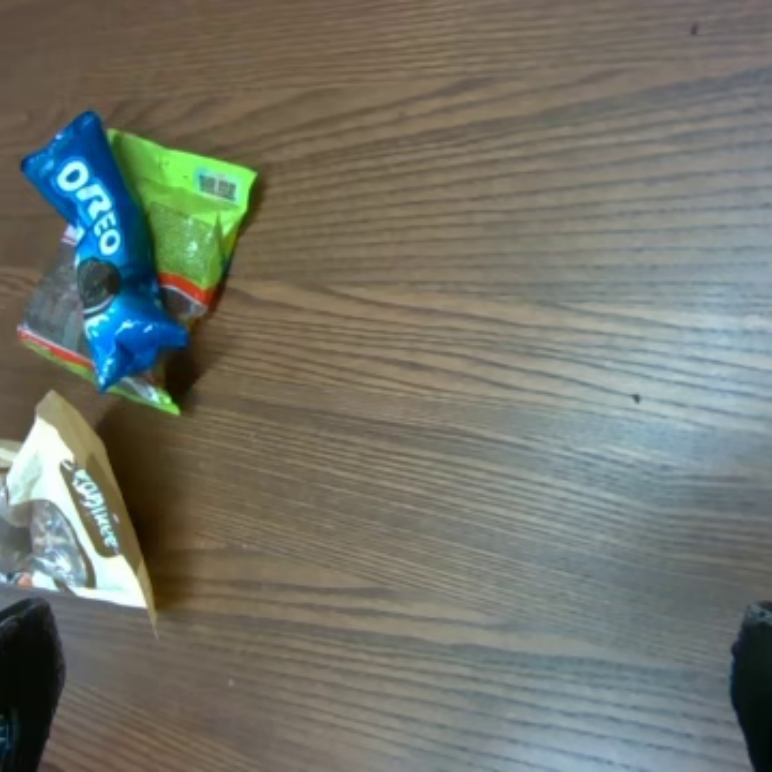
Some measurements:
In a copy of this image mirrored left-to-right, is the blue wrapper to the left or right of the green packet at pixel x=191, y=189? right
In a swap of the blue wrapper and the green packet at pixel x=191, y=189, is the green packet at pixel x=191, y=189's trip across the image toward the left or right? left
